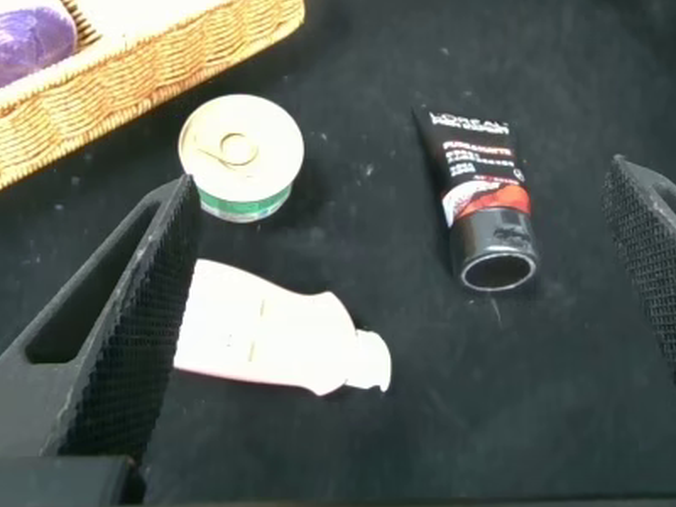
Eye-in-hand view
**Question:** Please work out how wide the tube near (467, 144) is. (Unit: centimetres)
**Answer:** 4.8

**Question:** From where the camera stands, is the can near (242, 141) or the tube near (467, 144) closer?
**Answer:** can

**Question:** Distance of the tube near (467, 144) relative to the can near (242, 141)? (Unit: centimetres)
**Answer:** 13.8

